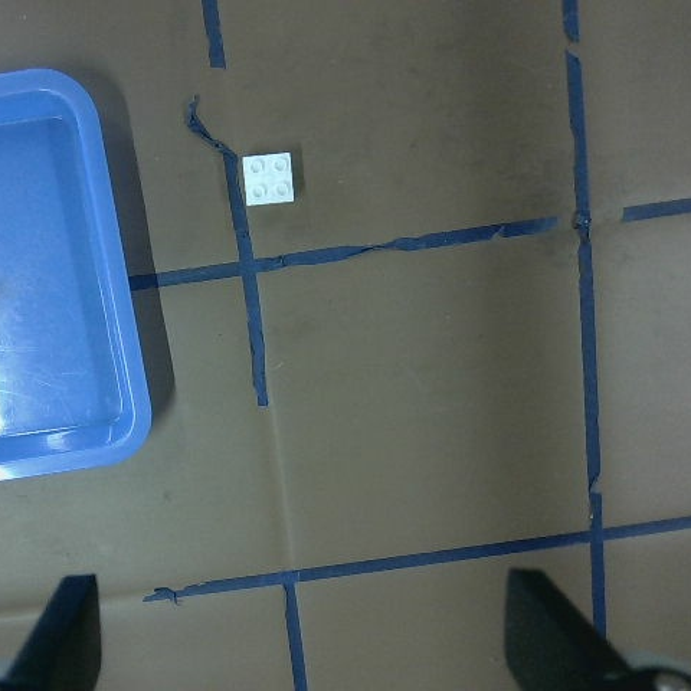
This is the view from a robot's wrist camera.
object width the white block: 30 mm
